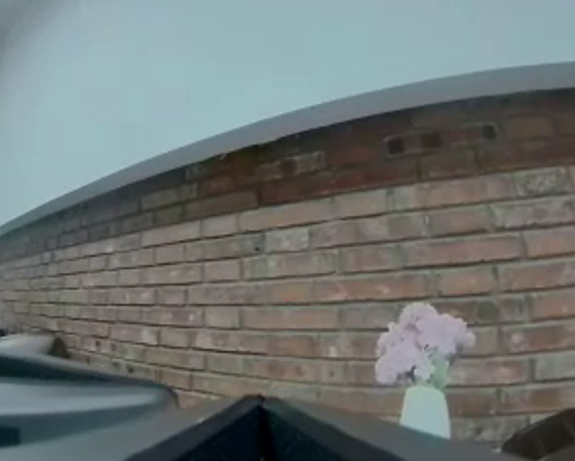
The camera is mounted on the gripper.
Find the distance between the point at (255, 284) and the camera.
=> 70.4cm
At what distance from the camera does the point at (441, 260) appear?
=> 55.6cm
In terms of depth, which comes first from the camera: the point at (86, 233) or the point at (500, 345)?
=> the point at (500, 345)
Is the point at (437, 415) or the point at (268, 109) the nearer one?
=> the point at (437, 415)
